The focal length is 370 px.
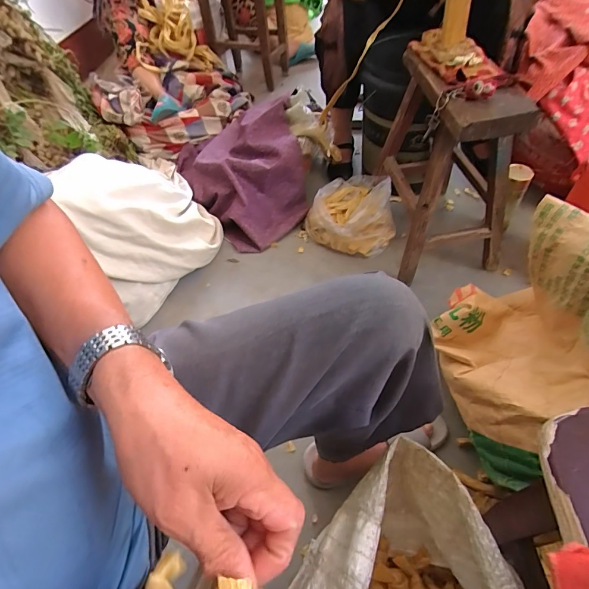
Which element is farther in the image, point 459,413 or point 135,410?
point 459,413

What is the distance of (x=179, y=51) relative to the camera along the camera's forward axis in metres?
1.681

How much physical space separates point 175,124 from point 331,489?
138.5 centimetres

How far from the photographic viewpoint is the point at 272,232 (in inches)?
45.48

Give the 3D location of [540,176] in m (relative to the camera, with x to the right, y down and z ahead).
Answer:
(0.736, -0.352, 1.117)

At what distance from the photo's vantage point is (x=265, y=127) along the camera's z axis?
1.251 metres

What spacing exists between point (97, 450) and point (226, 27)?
235.0 centimetres

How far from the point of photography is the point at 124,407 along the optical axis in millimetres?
212

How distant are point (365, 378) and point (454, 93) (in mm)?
624

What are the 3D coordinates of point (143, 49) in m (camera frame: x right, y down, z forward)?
(-0.681, -1.101, 1.679)

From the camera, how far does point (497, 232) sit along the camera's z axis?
0.912 metres

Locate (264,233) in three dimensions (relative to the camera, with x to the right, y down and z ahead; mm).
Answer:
(-91, -186, 1136)

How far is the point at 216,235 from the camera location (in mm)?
1070

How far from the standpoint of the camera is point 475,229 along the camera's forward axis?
920mm

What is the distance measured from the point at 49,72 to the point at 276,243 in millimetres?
865

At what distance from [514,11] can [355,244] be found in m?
0.758

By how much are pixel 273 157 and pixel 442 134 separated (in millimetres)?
530

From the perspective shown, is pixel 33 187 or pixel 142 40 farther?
pixel 142 40

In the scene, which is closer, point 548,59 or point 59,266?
point 59,266

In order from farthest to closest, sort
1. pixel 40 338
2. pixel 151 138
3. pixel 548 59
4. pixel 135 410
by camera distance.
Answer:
1. pixel 151 138
2. pixel 548 59
3. pixel 40 338
4. pixel 135 410

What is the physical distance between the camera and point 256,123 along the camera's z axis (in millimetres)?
1256

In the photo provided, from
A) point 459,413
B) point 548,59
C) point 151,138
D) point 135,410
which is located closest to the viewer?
point 135,410

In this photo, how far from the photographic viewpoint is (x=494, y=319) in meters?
0.760
